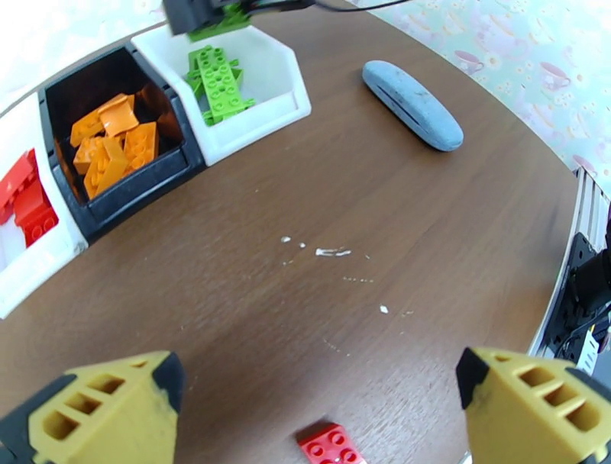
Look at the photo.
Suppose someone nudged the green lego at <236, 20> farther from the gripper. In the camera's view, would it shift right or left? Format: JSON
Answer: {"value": "left"}
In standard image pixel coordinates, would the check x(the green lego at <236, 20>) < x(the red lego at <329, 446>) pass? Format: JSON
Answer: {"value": "yes"}
